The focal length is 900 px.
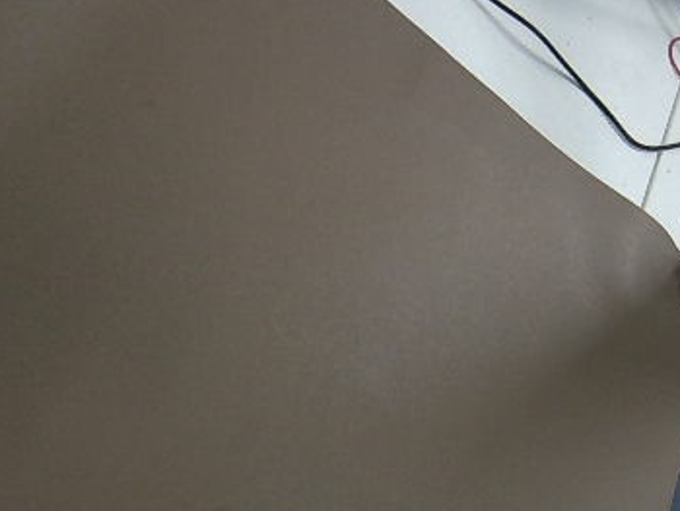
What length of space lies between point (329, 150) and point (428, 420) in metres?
0.111

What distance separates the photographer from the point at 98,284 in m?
0.293

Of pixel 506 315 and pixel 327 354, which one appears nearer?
pixel 327 354

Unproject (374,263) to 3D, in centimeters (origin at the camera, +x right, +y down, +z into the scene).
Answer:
(1.3, 0.3, 34.8)

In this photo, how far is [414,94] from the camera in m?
0.388

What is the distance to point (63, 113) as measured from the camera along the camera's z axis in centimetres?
30.8

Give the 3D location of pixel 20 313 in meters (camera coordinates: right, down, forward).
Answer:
(-0.096, 0.018, 0.278)

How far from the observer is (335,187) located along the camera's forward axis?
352 millimetres

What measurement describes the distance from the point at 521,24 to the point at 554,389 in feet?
1.039

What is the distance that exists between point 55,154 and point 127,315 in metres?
0.057

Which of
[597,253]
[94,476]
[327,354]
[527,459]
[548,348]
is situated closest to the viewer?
[94,476]

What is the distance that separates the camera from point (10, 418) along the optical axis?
0.874 ft

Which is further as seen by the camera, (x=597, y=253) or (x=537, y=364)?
(x=597, y=253)

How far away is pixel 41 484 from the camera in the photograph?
264 millimetres

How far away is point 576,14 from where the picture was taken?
642 millimetres

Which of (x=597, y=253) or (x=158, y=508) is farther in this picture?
(x=597, y=253)

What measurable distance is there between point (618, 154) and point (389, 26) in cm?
27.9

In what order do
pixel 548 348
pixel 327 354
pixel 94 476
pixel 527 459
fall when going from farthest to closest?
pixel 548 348 > pixel 527 459 > pixel 327 354 > pixel 94 476

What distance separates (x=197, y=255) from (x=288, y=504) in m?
0.090

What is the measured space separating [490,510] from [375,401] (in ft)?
0.205

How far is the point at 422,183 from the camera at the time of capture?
1.228 feet

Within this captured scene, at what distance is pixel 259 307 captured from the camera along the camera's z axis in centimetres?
31.8

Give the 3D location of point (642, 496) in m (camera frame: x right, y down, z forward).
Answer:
(0.130, 0.103, 0.375)
